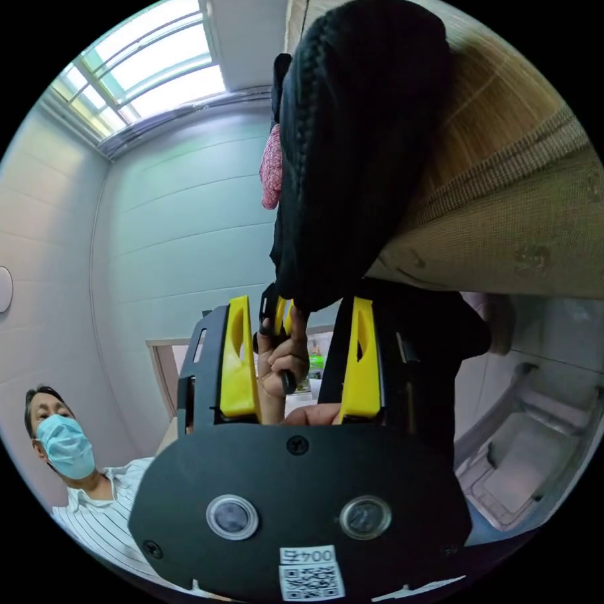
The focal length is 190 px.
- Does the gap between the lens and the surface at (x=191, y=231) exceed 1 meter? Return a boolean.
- True
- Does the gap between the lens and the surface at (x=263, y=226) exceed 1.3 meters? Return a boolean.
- True
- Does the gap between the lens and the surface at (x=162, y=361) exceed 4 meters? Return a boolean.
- False
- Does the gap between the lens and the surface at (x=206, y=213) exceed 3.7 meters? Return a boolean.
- False
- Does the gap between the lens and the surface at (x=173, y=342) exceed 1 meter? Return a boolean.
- True
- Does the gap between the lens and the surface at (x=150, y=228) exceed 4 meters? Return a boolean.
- False
